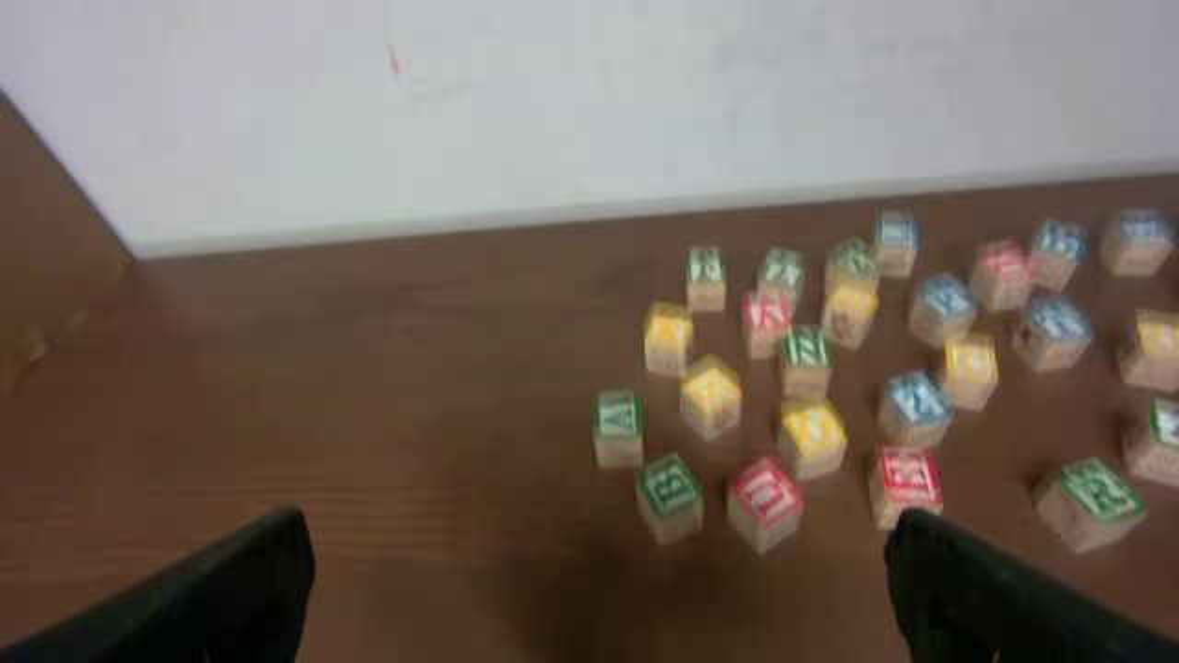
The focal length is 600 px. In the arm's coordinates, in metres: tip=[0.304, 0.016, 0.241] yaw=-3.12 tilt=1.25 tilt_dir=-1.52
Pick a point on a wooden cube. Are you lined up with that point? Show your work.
Wooden cube: at (1091, 507)
Going straight down, the gripper lands: below the image
Error right in the image ~ 0.244 m
Error up in the image ~ 0.113 m
Image right, in the arm's axes = (cos(yaw), sin(yaw)) = (cos(-3.12), sin(-3.12)) = (-1.000, -0.022)
Image up, in the arm's axes = (-sin(yaw), cos(yaw)) = (0.022, -1.000)
Move = error right * image right + error up * image up = 0.244 * (-1.000, -0.022) + 0.113 * (0.022, -1.000) = (-0.242, -0.118) m
Target = tip + move = (0.304, 0.016) + (-0.242, -0.118) = (0.062, -0.102) m
Length of the move = sqrt((-0.242)**2 + (-0.118)**2) = 0.269 m
Lined up (within 0.02 m)? 0.269 >= 0.02, so no
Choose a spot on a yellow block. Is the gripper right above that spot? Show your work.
Yellow block: at (813, 422)
Going straight down, the gripper lands: below the image
Error right in the image ~ 0.117 m
Error up in the image ~ 0.178 m
Image right, in the arm's axes = (cos(yaw), sin(yaw)) = (cos(-3.12), sin(-3.12)) = (-1.000, -0.022)
Image up, in the arm's axes = (-sin(yaw), cos(yaw)) = (0.022, -1.000)
Move = error right * image right + error up * image up = 0.117 * (-1.000, -0.022) + 0.178 * (0.022, -1.000) = (-0.113, -0.181) m
Target = tip + move = (0.304, 0.016) + (-0.113, -0.181) = (0.191, -0.165) m
Length of the move = sqrt((-0.113)**2 + (-0.181)**2) = 0.213 m
Lined up (within 0.02 m)? 0.213 >= 0.02, so no
